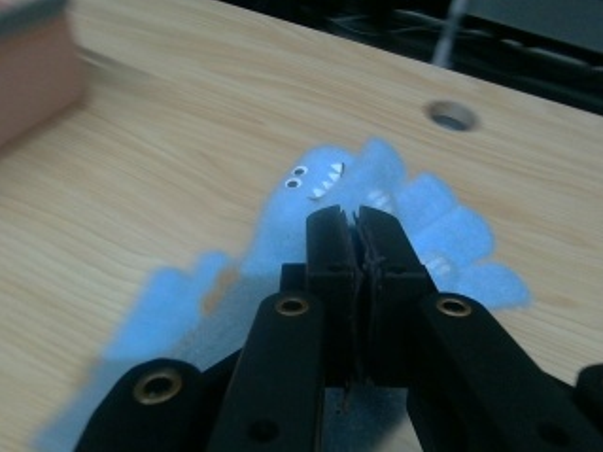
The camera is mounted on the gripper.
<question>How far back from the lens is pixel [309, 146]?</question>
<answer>About 331 mm.</answer>
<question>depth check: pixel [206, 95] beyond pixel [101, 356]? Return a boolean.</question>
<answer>True</answer>
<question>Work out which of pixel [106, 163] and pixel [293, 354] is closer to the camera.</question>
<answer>The closer one is pixel [293, 354].</answer>
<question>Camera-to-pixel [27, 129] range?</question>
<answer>Close to 304 mm.</answer>
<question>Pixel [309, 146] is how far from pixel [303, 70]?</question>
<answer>Somewhere around 118 mm.</answer>
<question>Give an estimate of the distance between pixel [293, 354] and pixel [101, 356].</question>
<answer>Close to 184 mm.</answer>
